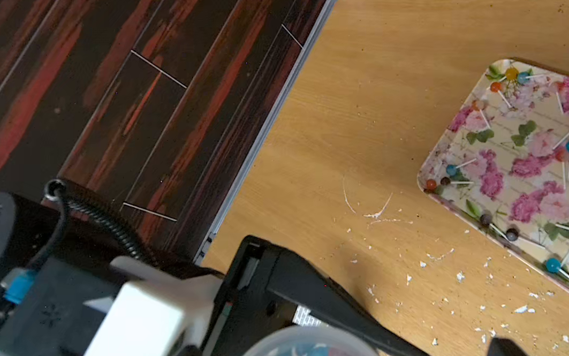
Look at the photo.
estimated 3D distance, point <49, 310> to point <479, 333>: 41.7 centimetres
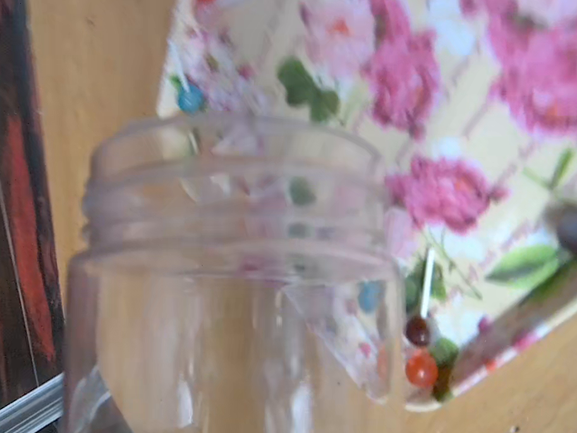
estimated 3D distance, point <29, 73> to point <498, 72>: 36.8 centimetres
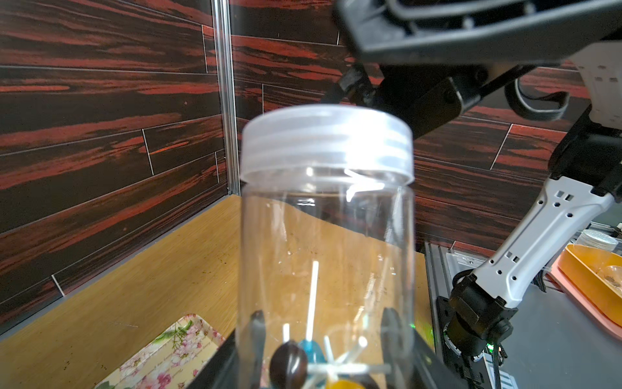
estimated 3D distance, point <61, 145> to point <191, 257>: 30.8 centimetres
